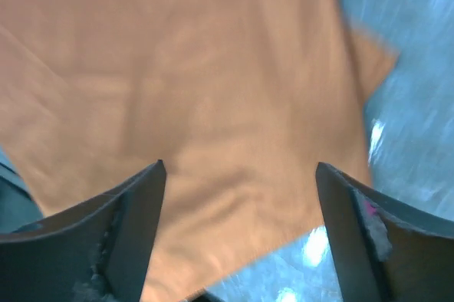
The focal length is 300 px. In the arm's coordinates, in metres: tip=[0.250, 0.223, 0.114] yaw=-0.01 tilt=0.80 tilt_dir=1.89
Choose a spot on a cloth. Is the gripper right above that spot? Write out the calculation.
Cloth: pixel (210, 58)
Going straight down, the gripper lands at: (280, 138)
Error right in the image ≈ -0.059 m
Error up in the image ≈ 0.066 m
Image right, in the arm's axes = (cos(yaw), sin(yaw)) = (cos(-0.01), sin(-0.01)) = (1.000, -0.010)
Image up, in the arm's axes = (-sin(yaw), cos(yaw)) = (0.010, 1.000)
Move = error right × image right + error up × image up = -0.059 × (1.000, -0.010) + 0.066 × (0.010, 1.000) = (-0.058, 0.067) m
New position = tip + move = (0.250, 0.223) + (-0.058, 0.067) = (0.192, 0.290) m
Distance to move = √((-0.058)² + 0.067²) = 0.089 m
Lined up (within 0.02 m)? 0.089 ≥ 0.02, so no
